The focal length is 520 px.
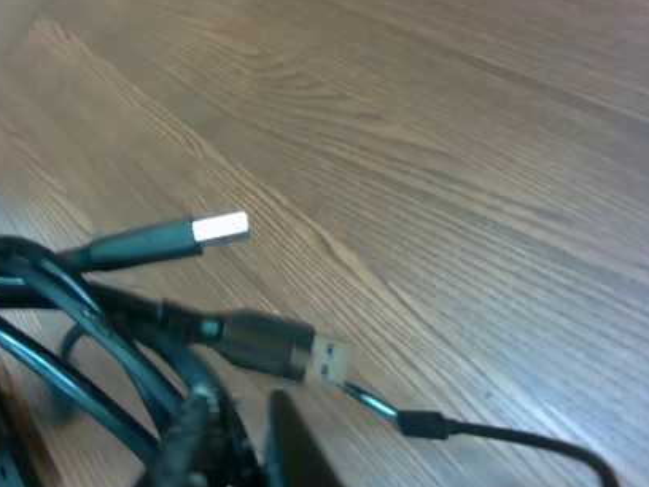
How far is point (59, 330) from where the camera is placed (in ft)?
1.773

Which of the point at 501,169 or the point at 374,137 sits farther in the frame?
the point at 374,137

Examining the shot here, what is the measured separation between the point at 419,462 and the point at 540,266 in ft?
0.554

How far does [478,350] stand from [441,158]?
16.7 centimetres

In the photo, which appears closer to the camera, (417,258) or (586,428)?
(586,428)

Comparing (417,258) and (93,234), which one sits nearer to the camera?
(417,258)

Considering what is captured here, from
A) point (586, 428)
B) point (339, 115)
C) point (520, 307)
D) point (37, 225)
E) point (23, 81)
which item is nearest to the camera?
point (586, 428)

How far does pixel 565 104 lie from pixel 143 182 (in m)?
0.430

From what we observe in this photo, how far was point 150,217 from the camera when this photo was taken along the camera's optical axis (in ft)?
1.826

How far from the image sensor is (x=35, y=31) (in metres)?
0.790

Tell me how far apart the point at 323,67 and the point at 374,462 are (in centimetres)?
38.3

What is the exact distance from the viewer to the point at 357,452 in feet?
1.322

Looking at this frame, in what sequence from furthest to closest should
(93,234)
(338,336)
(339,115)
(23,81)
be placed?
(23,81), (93,234), (339,115), (338,336)

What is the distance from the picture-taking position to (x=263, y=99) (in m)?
0.561

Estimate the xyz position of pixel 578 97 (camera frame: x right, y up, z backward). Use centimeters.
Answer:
(20.5, 11.9, -44.6)

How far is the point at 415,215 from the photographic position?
45.5 centimetres

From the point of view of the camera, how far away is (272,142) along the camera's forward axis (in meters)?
0.535

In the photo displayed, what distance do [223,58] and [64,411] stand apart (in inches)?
17.16

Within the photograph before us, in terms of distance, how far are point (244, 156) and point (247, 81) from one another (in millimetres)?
101

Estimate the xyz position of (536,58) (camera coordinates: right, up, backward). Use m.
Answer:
(0.183, 0.162, -0.472)

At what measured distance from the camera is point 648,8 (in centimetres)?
45.4

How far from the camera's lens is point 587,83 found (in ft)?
1.471

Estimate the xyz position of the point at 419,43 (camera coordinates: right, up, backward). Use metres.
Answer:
(0.092, 0.197, -0.518)
